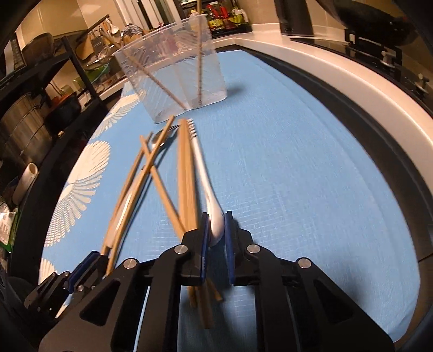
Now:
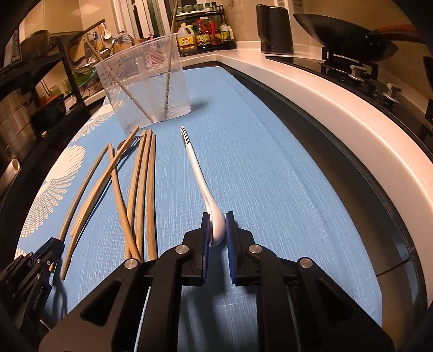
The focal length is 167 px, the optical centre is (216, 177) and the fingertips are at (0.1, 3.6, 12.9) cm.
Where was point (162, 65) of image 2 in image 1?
[192, 47]
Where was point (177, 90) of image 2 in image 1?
[211, 73]
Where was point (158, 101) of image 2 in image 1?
[191, 87]
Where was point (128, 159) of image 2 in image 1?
[167, 152]
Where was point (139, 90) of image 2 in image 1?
[168, 75]
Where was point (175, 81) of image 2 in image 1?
[208, 64]
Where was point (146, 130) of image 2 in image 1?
[183, 118]
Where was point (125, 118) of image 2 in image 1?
[155, 107]
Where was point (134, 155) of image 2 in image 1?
[174, 146]
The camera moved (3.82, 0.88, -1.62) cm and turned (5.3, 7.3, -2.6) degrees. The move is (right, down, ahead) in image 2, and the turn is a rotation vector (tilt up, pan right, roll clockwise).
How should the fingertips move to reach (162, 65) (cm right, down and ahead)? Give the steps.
Same point in image 1: (192, 47)
Lens distortion: too large to triangulate
Estimated depth ≈ 21.9 cm
Right of the camera ≈ -8.9 cm
Down from the camera ≈ -18.5 cm
Offset = (right, down, depth) - fingertips = (-8.9, -18.5, 21.9) - (0.1, 3.6, 12.9) = (-9.0, -22.1, 9.0) cm
Would the fingertips close on that exact spot? no
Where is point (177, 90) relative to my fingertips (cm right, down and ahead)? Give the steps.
Same point in image 1: (211, 73)
Lens distortion: too large to triangulate
Estimated depth ≈ 25.9 cm
Right of the camera ≈ -6.9 cm
Down from the camera ≈ -15.5 cm
Offset = (right, down, depth) - fingertips = (-6.9, -15.5, 25.9) - (0.1, 3.6, 12.9) = (-7.0, -19.1, 13.0) cm
Would the fingertips close on that exact spot? no
